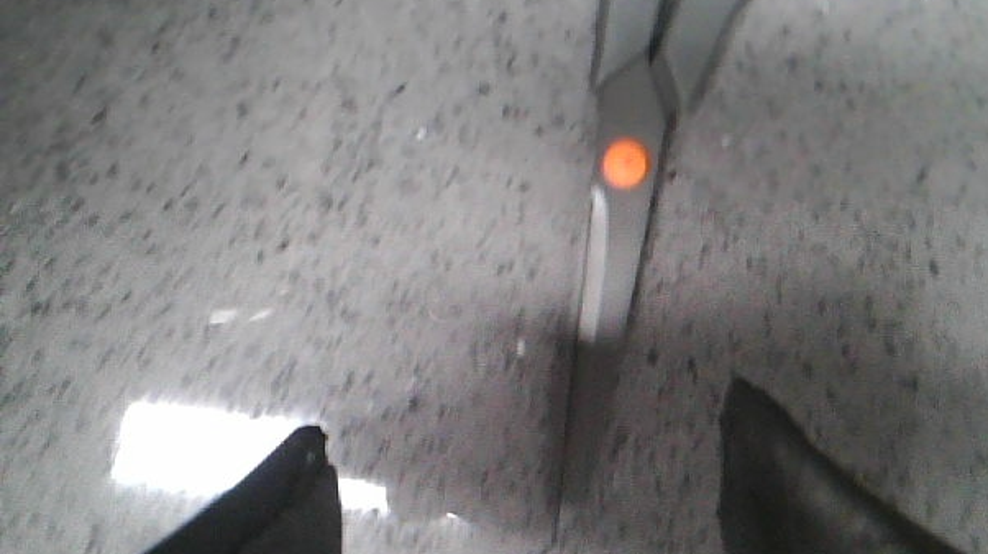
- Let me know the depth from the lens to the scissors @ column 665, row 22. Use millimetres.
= 181
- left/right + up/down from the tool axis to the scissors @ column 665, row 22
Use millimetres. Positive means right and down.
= (29, -57)
